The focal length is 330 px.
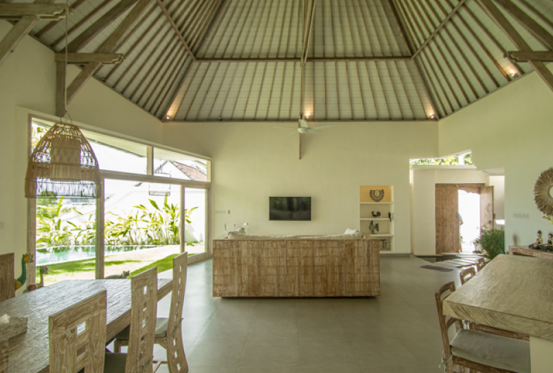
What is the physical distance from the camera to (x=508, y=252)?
5.72 meters

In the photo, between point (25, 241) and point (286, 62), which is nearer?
point (25, 241)

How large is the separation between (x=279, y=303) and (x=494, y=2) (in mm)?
6202

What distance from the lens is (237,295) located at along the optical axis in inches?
208

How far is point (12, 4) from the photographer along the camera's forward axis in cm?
387

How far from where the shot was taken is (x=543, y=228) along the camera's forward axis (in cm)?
549

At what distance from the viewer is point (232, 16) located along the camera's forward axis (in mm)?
7730

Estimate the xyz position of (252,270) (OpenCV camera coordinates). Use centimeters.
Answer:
(-38, 136, 529)

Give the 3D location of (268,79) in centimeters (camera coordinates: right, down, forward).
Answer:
(-20, -285, 897)

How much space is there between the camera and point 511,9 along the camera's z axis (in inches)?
193

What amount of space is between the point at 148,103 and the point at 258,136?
295 cm

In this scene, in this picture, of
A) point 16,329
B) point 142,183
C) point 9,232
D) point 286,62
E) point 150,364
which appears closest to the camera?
point 16,329

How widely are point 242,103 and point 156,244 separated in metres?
4.41

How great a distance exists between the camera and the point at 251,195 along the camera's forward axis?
30.9ft

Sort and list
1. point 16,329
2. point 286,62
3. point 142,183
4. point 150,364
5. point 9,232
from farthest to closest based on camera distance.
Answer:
1. point 286,62
2. point 142,183
3. point 9,232
4. point 150,364
5. point 16,329

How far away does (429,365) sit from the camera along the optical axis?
305cm

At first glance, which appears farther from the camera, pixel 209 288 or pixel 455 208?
pixel 455 208

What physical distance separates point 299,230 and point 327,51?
15.7 feet

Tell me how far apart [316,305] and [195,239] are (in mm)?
4808

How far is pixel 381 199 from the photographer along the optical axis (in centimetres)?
943

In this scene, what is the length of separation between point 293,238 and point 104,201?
347 centimetres

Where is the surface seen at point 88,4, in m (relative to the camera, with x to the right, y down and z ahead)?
(-2.76, -2.67, 5.14)
